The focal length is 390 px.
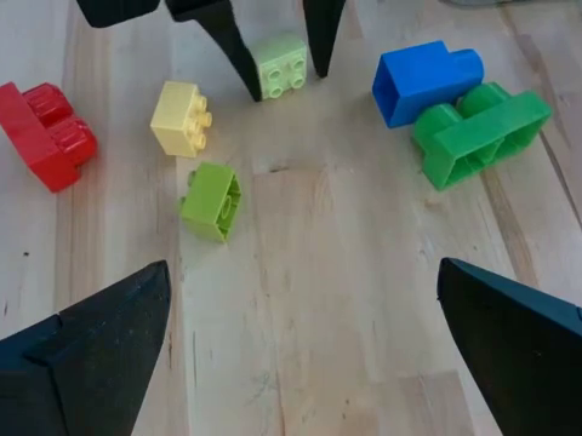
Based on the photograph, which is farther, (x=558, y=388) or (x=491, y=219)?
(x=491, y=219)

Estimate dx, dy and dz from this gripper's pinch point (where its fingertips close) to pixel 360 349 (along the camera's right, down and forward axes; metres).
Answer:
(0.028, 0.048, 0.091)

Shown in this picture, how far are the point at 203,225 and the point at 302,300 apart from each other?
65 millimetres

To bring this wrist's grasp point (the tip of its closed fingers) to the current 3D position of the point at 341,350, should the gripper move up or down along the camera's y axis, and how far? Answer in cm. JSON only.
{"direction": "down", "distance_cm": 4.9}

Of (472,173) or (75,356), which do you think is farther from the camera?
(472,173)

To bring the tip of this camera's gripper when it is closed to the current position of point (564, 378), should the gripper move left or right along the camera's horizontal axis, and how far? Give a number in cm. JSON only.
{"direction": "right", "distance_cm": 4.0}

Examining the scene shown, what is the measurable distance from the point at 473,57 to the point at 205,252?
0.190m

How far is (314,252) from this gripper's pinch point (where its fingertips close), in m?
0.110

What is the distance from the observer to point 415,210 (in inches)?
8.94

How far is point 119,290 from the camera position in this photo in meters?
0.084

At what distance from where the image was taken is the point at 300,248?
0.722 feet

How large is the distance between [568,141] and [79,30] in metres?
0.338

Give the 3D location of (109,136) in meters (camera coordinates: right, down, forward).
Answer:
(-0.117, -0.053, 0.249)

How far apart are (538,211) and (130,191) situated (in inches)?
9.32

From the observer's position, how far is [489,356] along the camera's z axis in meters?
0.088

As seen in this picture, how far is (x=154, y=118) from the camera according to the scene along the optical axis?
216 mm

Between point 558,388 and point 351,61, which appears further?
point 351,61

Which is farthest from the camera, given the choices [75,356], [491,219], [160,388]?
[491,219]

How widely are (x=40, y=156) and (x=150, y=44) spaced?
0.118 metres

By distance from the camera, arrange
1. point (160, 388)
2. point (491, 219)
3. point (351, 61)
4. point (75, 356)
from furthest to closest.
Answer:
1. point (351, 61)
2. point (491, 219)
3. point (160, 388)
4. point (75, 356)

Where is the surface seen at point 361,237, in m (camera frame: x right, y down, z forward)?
(0.039, 0.011, 0.222)

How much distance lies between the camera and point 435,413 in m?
0.190

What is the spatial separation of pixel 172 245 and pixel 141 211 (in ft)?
0.098

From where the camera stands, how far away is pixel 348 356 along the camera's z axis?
0.200 meters

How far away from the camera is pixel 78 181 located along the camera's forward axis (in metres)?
0.238

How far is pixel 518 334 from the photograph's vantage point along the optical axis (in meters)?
0.079

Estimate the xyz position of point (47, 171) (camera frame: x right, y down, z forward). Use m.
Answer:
(-0.138, -0.027, 0.218)
